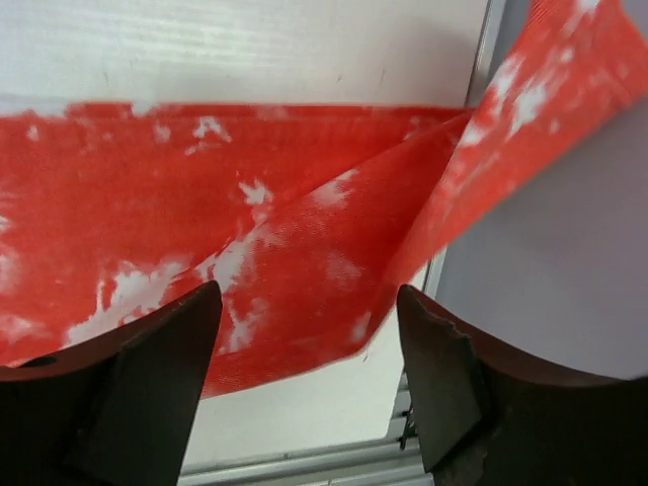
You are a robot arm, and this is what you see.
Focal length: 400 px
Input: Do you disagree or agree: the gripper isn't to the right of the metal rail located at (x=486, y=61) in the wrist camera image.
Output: agree
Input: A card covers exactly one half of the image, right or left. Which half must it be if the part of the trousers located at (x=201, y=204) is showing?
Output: right
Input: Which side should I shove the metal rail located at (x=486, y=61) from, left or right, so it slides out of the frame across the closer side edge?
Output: left
